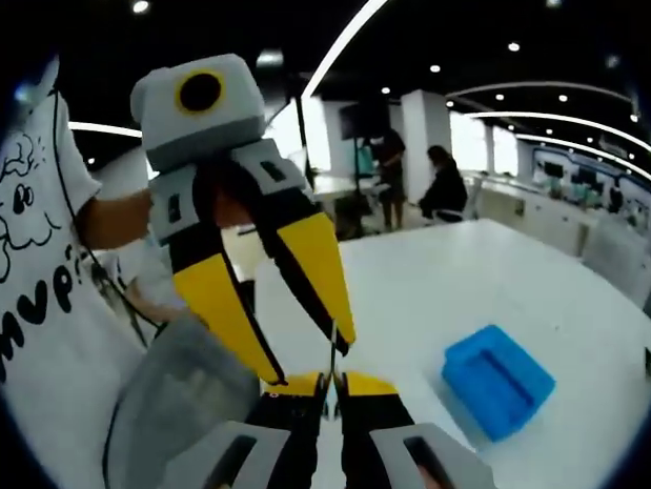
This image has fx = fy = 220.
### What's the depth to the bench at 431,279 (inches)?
20.9

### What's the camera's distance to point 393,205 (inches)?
104.9

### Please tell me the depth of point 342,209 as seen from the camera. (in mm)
2690

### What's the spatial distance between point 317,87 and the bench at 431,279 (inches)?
156.1

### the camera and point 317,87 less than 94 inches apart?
No

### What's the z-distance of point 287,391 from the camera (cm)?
7.8

